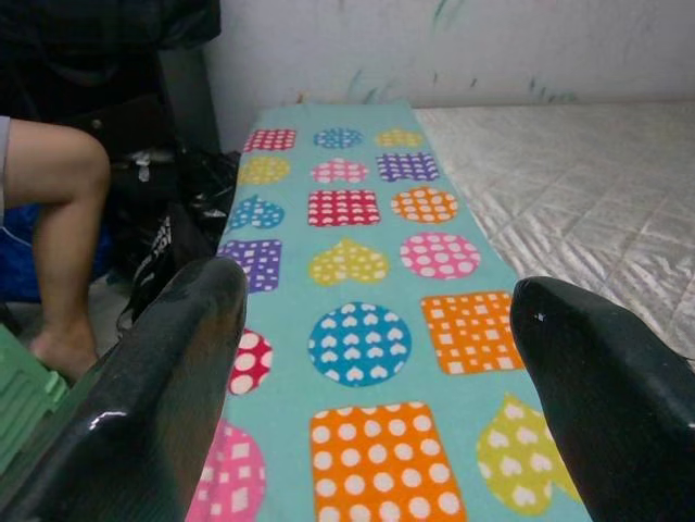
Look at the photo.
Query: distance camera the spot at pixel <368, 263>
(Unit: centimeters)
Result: roughly 71.2 centimeters
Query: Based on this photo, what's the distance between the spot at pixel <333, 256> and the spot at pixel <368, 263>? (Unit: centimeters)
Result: roughly 6.0 centimeters
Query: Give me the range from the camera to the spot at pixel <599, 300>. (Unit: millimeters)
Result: roughly 84 millimeters
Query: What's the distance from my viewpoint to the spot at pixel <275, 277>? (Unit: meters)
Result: roughly 0.684 meters
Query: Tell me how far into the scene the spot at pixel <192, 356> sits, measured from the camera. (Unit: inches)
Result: roughly 2.7 inches
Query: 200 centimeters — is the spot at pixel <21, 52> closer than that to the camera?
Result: yes
